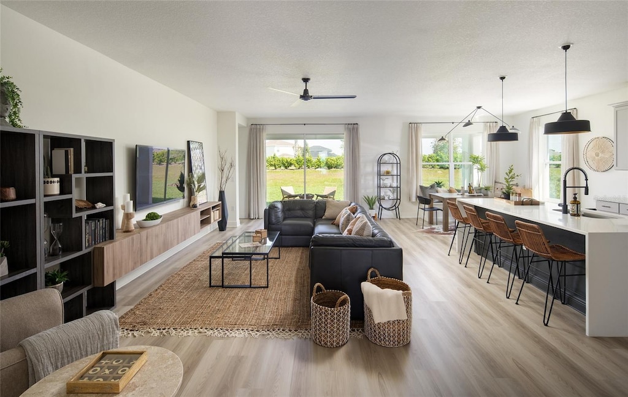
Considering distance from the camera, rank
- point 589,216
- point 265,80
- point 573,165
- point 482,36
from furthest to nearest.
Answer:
point 573,165 → point 265,80 → point 589,216 → point 482,36

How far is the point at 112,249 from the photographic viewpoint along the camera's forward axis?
340 centimetres

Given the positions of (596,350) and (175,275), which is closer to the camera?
(596,350)

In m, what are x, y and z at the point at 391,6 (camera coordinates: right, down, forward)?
(0.60, -1.49, 2.77)

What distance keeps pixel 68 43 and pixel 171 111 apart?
2.38 m

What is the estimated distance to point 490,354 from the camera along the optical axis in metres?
2.61

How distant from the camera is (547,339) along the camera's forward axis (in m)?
2.84

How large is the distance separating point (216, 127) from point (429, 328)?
22.0 feet

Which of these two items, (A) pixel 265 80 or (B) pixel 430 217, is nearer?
(A) pixel 265 80

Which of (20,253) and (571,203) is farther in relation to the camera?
(571,203)

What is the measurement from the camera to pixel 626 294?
2.87 meters

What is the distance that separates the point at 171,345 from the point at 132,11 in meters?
2.67

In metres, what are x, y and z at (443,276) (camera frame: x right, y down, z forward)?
(1.63, 0.99, 4.51)

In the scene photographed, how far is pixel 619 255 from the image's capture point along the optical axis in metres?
2.87

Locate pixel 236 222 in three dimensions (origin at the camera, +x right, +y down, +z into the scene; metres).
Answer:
(-1.79, 0.55, 8.27)

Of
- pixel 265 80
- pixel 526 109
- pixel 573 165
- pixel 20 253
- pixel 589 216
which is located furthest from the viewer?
pixel 526 109

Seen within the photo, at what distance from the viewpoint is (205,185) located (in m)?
7.23

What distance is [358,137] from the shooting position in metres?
9.24

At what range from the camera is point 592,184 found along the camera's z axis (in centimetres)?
666

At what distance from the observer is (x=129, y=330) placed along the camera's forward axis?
3021 mm

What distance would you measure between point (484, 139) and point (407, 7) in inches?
296

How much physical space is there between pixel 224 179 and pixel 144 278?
4189 millimetres

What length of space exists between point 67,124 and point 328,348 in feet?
10.4
